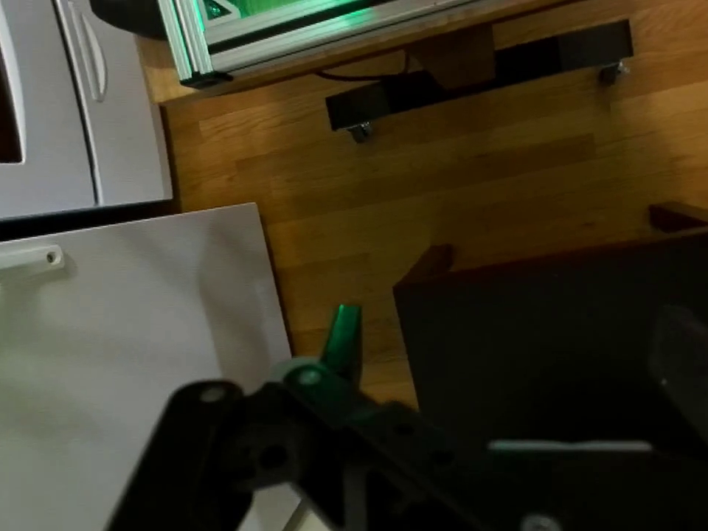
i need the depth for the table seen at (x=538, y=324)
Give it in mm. 798 mm
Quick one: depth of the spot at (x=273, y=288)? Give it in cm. 141.1 cm
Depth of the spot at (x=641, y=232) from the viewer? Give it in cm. 118.7 cm
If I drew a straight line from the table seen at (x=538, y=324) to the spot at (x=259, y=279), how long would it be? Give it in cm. 75.2 cm
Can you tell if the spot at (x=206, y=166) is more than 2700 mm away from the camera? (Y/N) N
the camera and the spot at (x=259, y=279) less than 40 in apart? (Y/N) N
